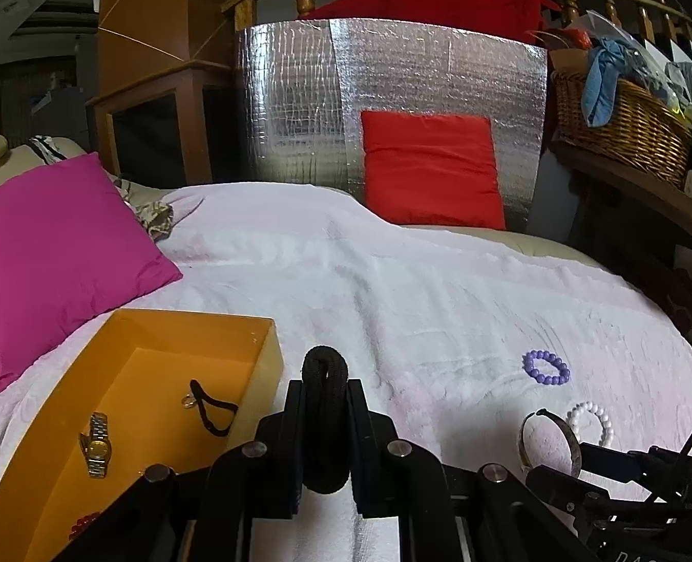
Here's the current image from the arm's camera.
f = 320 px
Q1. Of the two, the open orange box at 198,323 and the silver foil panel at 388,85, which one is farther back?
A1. The silver foil panel

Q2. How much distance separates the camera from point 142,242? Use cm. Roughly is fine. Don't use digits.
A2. Forty-six centimetres

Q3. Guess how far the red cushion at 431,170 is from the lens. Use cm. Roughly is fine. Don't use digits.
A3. Eighty centimetres

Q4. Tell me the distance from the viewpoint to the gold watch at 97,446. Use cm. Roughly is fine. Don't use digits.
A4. Nineteen centimetres

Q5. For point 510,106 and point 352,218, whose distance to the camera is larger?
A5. Point 510,106

